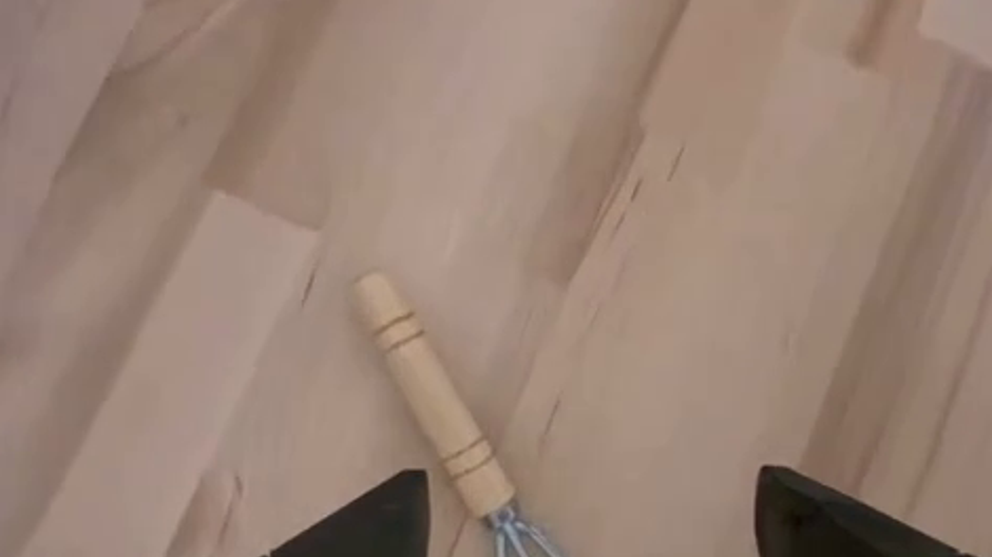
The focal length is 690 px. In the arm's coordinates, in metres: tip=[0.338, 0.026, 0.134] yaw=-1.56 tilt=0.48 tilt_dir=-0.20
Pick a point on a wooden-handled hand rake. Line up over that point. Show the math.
Wooden-handled hand rake: pixel (442, 414)
Going straight down, the gripper lands at: (517, 474)
Error right in the image: about -0.028 m
Error up in the image: about 0.021 m
Image right, in the arm's axes = (cos(yaw), sin(yaw)) = (cos(-1.56), sin(-1.56)) = (0.011, -1.000)
Image up, in the arm's axes = (-sin(yaw), cos(yaw)) = (1.000, 0.011)
Move = error right * image right + error up * image up = -0.028 * (0.011, -1.000) + 0.021 * (1.000, 0.011) = (0.021, 0.028) m
Target = tip + move = (0.338, 0.026) + (0.021, 0.028) = (0.359, 0.054) m
Length of the move = sqrt(0.021^2 + 0.028^2) = 0.035 m
Lined up before the move (within 0.02 m)? 0.035 >= 0.02, so no
